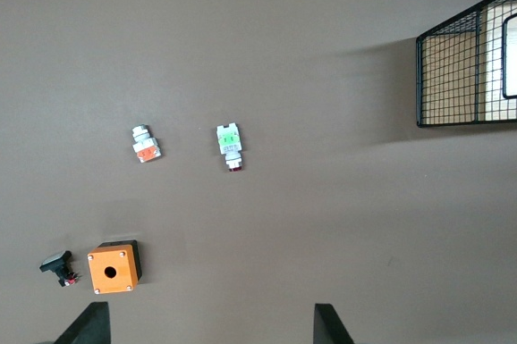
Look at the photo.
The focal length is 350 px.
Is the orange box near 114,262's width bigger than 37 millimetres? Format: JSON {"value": true}
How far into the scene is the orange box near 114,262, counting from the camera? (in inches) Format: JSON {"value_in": 24.0}
